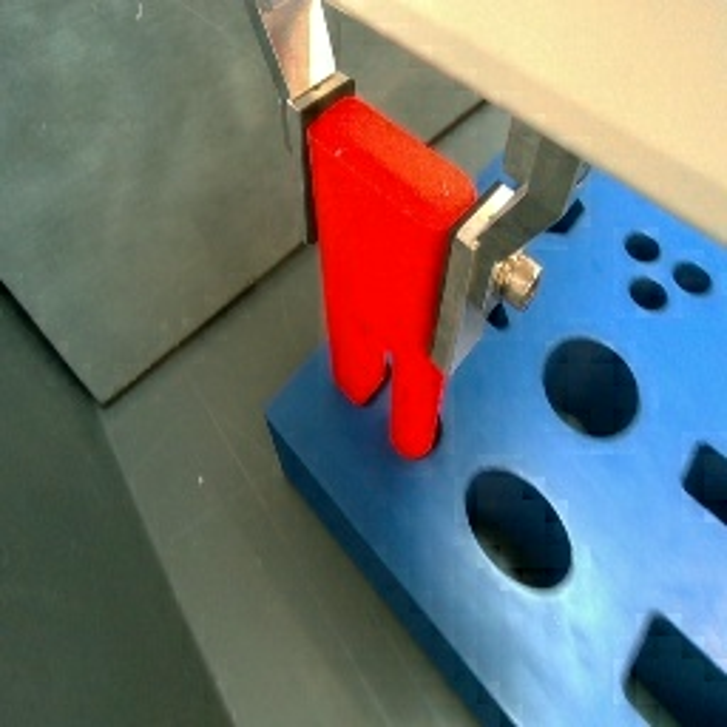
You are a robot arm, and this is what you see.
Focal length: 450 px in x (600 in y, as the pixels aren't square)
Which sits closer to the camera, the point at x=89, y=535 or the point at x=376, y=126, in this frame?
The point at x=376, y=126.
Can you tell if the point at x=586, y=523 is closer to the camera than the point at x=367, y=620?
Yes.
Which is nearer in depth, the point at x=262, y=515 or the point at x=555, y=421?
The point at x=555, y=421.
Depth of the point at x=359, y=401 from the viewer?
8.1 inches.
